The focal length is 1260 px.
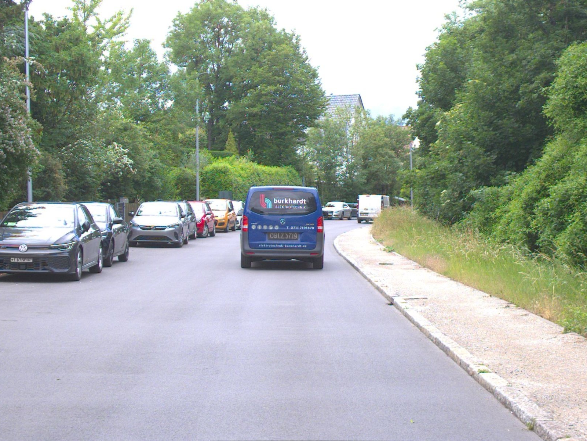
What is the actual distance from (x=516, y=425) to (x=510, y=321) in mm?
7074

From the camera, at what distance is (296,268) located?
96.1 ft

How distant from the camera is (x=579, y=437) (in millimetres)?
8011

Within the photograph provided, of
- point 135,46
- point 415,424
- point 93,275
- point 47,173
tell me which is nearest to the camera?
point 415,424

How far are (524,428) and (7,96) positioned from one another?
2043 centimetres

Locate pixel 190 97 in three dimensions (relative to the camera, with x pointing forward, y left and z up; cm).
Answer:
(6260, 514, 608)

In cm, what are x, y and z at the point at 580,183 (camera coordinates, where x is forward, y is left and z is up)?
(2607, -596, 75)

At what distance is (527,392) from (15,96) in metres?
20.6

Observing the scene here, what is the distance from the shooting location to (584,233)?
24.7 m

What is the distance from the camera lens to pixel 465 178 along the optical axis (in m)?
39.8

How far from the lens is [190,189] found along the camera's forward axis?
72.1 meters

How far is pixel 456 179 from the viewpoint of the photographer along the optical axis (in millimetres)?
41809

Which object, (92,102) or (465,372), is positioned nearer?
(465,372)

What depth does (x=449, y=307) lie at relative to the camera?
17993 mm

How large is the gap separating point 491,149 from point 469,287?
17393mm

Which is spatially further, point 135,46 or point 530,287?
point 135,46

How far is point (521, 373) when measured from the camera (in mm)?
11006

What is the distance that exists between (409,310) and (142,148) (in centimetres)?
3585

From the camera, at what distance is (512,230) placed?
97.0 feet

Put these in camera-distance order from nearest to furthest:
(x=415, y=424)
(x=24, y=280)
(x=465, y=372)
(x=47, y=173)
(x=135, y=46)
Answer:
(x=415, y=424)
(x=465, y=372)
(x=24, y=280)
(x=47, y=173)
(x=135, y=46)

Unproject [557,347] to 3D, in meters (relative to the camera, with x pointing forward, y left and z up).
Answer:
(12.88, -2.70, -1.28)

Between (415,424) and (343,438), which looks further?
(415,424)

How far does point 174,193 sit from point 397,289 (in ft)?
140
